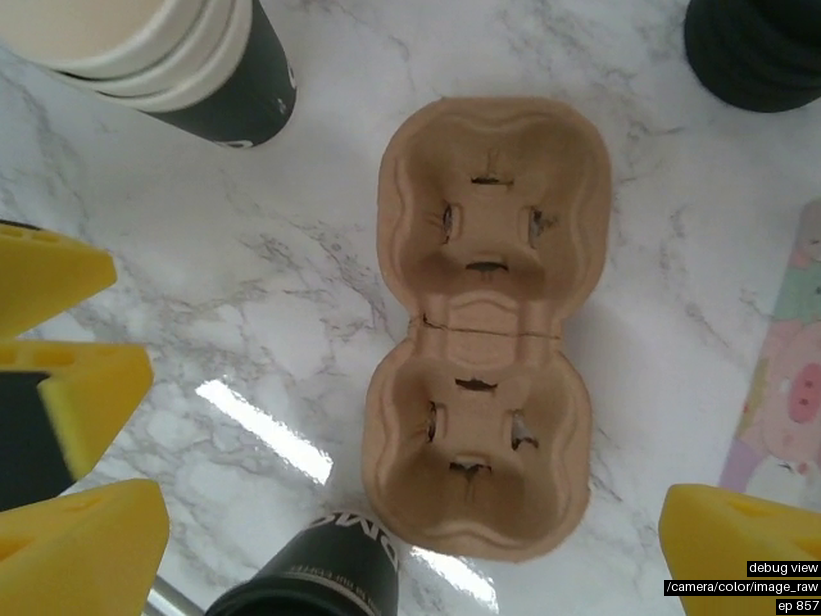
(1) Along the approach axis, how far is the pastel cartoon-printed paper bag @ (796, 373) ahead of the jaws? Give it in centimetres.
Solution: 16.5 centimeters
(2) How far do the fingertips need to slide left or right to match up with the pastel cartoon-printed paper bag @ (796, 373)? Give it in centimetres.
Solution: 20.6 centimeters to the right
